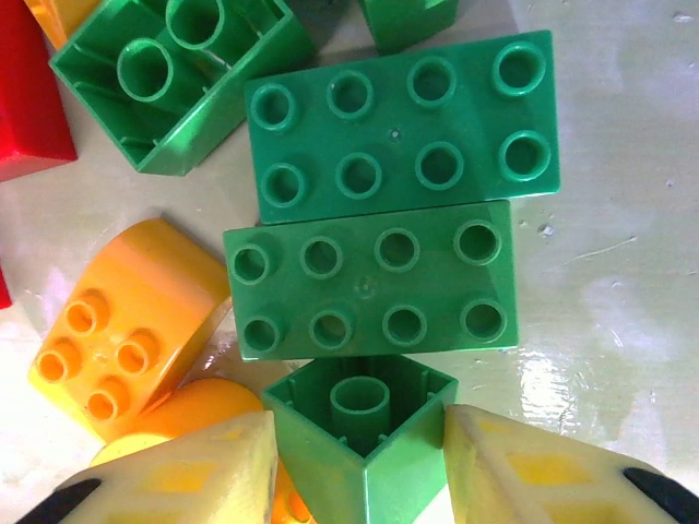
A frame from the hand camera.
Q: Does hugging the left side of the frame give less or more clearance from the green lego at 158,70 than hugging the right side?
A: less
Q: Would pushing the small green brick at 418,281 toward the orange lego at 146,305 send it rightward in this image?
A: no
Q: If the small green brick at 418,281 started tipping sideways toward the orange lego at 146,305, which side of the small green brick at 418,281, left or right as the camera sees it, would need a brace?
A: left
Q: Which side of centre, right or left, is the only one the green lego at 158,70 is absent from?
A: right
